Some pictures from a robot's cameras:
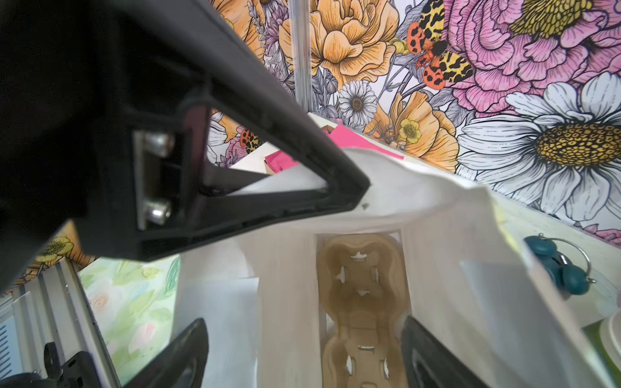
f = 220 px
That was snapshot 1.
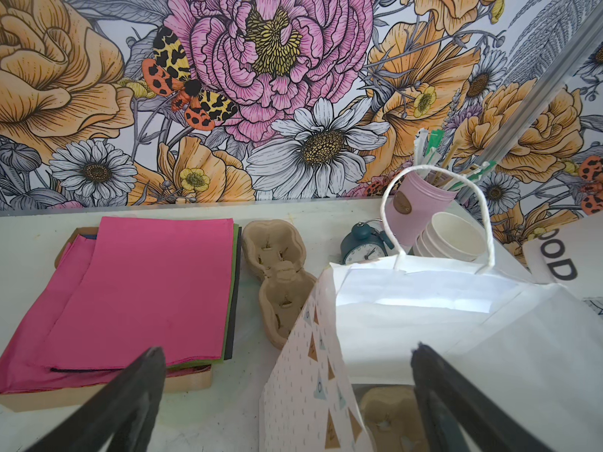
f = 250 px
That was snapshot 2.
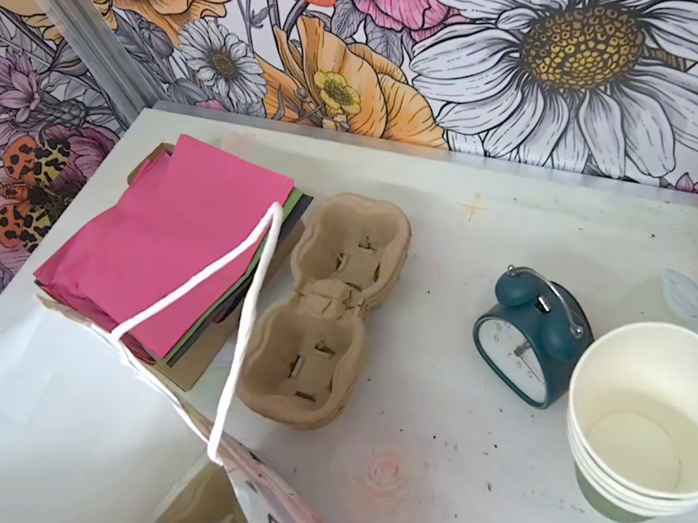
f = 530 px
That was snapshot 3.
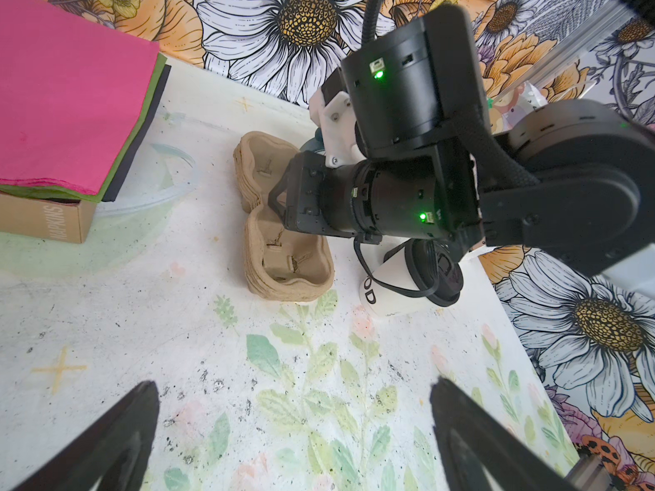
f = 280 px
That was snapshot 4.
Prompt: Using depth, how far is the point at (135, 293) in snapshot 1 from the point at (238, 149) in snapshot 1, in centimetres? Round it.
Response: Roughly 41cm.

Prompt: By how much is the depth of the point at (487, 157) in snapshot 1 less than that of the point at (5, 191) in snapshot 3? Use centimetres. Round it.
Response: 25cm.

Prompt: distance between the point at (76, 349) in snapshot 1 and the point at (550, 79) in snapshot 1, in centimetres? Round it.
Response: Roughly 88cm.

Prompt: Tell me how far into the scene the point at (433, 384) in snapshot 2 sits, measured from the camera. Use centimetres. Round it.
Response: Roughly 9cm.

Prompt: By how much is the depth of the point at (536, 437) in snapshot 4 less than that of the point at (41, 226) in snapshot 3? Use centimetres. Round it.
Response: 23cm.

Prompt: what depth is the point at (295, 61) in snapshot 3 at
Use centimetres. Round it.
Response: Roughly 65cm.

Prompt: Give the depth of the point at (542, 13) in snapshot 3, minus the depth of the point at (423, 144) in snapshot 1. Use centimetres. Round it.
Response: -12cm.

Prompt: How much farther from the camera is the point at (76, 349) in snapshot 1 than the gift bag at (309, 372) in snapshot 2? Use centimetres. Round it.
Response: 18cm.

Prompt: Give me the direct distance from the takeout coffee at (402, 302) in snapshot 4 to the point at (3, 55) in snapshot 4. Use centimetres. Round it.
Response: Roughly 47cm.

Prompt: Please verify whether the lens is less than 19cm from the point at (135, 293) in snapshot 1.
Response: No.

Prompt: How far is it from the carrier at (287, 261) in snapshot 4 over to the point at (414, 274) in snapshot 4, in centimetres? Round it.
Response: Roughly 15cm.

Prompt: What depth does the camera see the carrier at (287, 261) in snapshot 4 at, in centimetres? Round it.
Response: Roughly 35cm.

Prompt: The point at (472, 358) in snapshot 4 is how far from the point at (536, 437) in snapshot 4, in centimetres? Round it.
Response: Roughly 16cm.

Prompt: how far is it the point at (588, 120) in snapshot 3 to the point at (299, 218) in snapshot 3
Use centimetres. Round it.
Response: Roughly 30cm.

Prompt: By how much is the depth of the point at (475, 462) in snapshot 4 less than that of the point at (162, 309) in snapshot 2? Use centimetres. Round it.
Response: 24cm.

